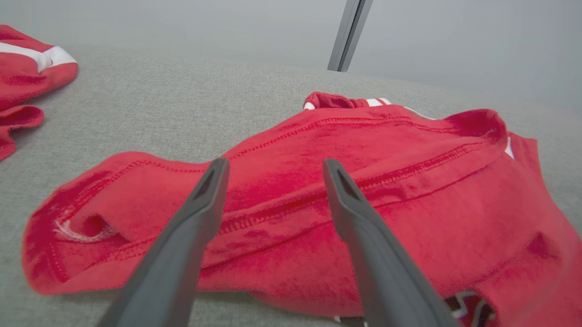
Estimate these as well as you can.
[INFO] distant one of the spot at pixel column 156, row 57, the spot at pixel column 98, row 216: spot at pixel column 156, row 57
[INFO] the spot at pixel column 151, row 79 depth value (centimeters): 26
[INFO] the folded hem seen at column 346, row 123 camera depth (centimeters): 17
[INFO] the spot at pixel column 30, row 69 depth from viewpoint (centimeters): 20
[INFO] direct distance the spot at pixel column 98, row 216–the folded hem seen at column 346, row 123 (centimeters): 16
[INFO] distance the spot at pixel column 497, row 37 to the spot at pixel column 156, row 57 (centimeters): 83
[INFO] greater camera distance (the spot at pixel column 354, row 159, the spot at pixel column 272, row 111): spot at pixel column 272, row 111
